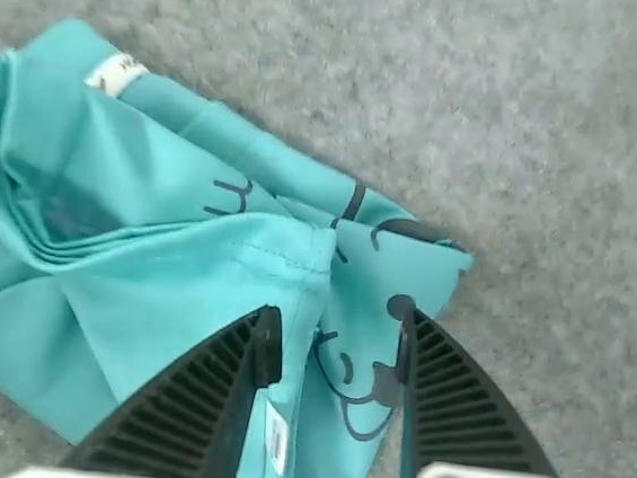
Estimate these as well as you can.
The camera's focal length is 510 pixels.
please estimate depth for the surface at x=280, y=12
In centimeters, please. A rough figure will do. 19 cm
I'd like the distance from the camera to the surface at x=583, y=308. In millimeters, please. 202 mm
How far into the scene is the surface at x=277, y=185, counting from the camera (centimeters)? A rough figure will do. 17 cm
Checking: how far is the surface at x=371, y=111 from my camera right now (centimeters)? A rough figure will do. 20 cm
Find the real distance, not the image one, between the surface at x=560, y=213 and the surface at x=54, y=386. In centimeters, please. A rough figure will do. 19 cm
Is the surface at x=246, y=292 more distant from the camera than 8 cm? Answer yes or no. yes
